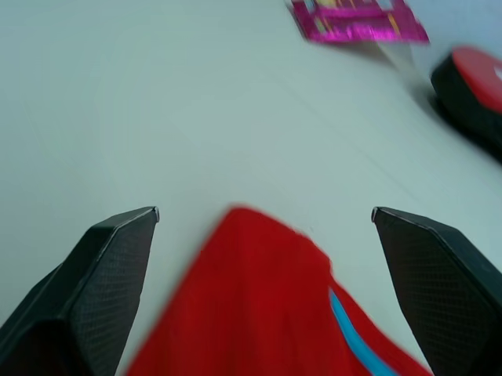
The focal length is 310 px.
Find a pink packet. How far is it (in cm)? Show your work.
Pixel: (396, 25)
Edges: (298, 21), (422, 28)
Apparent size = sqrt((422 - 298)^2 + (28 - 21)^2) = 124 px
Physical size ≈ 22.1 cm
Distance = focal length * physical size / apparent size = 310 * 22.1 / 124 = 55.2 cm
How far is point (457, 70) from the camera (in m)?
0.458
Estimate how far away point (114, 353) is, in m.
0.069
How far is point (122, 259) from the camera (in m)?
0.074
